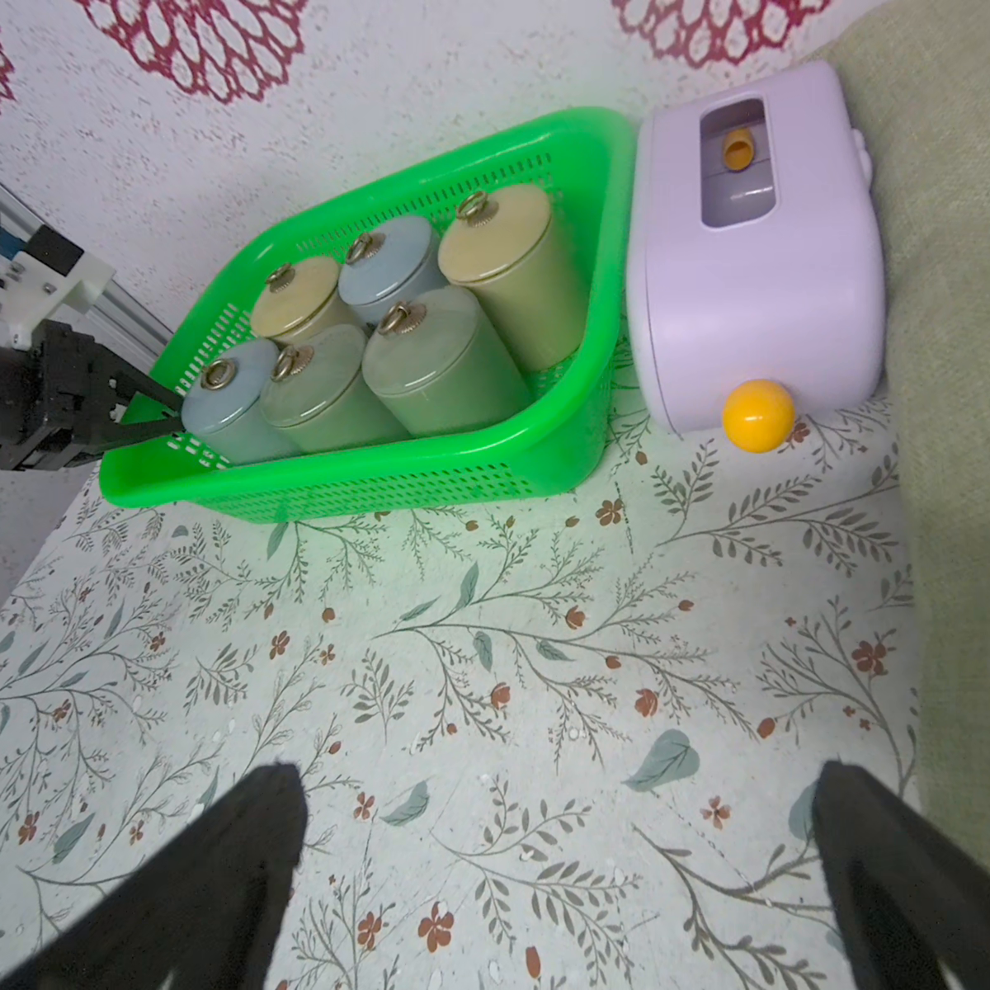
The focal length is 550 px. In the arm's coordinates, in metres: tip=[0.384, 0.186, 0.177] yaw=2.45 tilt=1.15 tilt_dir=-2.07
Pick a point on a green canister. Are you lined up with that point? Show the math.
Green canister: at (319, 403)
Spot straight below the gripper: (727, 876)
Offset right in the image ≈ -0.189 m
Offset up in the image ≈ 0.224 m
Image right, in the arm's axes = (cos(yaw), sin(yaw)) = (cos(2.45), sin(2.45)) = (-0.770, 0.638)
Image up, in the arm's axes = (-sin(yaw), cos(yaw)) = (-0.638, -0.770)
Move = offset right × image right + offset up × image up = -0.189 × (-0.770, 0.638) + 0.224 × (-0.638, -0.770) = (0.003, -0.293) m
Target = tip + move = (0.384, 0.186) + (0.003, -0.293) = (0.387, -0.107) m
Length of the move = √(0.003² + (-0.293)²) = 0.293 m
Lined up (within 0.02 m)? 0.293 ≥ 0.02, so no
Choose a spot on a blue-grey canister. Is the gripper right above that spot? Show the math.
Blue-grey canister: at (391, 262)
Spot straight below the gripper: (727, 876)
Offset right in the image ≈ -0.152 m
Offset up in the image ≈ 0.326 m
Image right, in the arm's axes = (cos(yaw), sin(yaw)) = (cos(2.45), sin(2.45)) = (-0.770, 0.638)
Image up, in the arm's axes = (-sin(yaw), cos(yaw)) = (-0.638, -0.770)
Move = offset right × image right + offset up × image up = -0.152 × (-0.770, 0.638) + 0.326 × (-0.638, -0.770) = (-0.091, -0.348) m
Target = tip + move = (0.384, 0.186) + (-0.091, -0.348) = (0.293, -0.162) m
Length of the move = √((-0.091)² + (-0.348)²) = 0.360 m
Lined up (within 0.02 m)? 0.360 ≥ 0.02, so no
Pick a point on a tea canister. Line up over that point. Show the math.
Tea canister: at (440, 373)
Spot straight below the gripper: (727, 876)
Offset right in the image ≈ -0.102 m
Offset up in the image ≈ 0.212 m
Image right, in the arm's axes = (cos(yaw), sin(yaw)) = (cos(2.45), sin(2.45)) = (-0.770, 0.638)
Image up, in the arm's axes = (-sin(yaw), cos(yaw)) = (-0.638, -0.770)
Move = offset right × image right + offset up × image up = -0.102 × (-0.770, 0.638) + 0.212 × (-0.638, -0.770) = (-0.057, -0.228) m
Target = tip + move = (0.384, 0.186) + (-0.057, -0.228) = (0.327, -0.042) m
Length of the move = √((-0.057)² + (-0.228)²) = 0.235 m
Lined up before the move (within 0.02 m)? 0.235 ≥ 0.02, so no
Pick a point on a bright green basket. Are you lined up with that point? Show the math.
Bright green basket: at (539, 156)
Spot straight below the gripper: (727, 876)
Offset right in the image ≈ -0.045 m
Offset up in the image ≈ 0.393 m
Image right, in the arm's axes = (cos(yaw), sin(yaw)) = (cos(2.45), sin(2.45)) = (-0.770, 0.638)
Image up, in the arm's axes = (-sin(yaw), cos(yaw)) = (-0.638, -0.770)
Move = offset right × image right + offset up × image up = -0.045 × (-0.770, 0.638) + 0.393 × (-0.638, -0.770) = (-0.216, -0.331) m
Target = tip + move = (0.384, 0.186) + (-0.216, -0.331) = (0.168, -0.145) m
Length of the move = √((-0.216)² + (-0.331)²) = 0.395 m
Lined up (within 0.02 m)? 0.395 ≥ 0.02, so no
